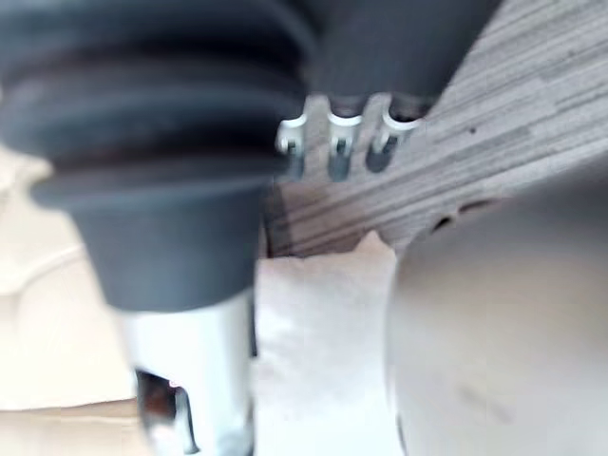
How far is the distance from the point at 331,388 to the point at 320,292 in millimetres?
123

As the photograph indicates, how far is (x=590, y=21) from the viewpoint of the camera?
45.5 cm

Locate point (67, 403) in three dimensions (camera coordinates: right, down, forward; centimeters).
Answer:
(-30.7, 22.0, 38.0)

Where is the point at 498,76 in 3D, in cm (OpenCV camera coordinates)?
(36.2, -29.3, 51.5)

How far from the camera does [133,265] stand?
53 mm

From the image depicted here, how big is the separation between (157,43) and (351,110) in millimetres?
94

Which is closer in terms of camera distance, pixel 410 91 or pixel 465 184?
pixel 410 91

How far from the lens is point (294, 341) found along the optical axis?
14.27 inches

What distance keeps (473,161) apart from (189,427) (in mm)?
594

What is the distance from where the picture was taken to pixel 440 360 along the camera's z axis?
6.4 centimetres

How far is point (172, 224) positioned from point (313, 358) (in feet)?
1.158

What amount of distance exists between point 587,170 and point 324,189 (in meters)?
0.568

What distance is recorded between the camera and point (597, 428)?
6.5 centimetres

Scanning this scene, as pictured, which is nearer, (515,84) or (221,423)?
(221,423)

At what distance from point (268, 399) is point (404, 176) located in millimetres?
462

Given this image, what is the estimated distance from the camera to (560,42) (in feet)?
1.556

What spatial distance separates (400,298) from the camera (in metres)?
0.075

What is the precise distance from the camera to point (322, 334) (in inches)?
15.05

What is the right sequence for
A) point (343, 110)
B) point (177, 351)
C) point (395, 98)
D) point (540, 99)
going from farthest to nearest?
point (540, 99), point (343, 110), point (395, 98), point (177, 351)

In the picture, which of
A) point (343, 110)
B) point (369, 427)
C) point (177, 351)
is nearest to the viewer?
point (177, 351)

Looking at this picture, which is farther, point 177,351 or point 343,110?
point 343,110

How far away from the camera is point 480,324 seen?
6.1cm

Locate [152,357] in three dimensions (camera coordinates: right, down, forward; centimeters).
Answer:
(-3.3, 2.7, 6.5)
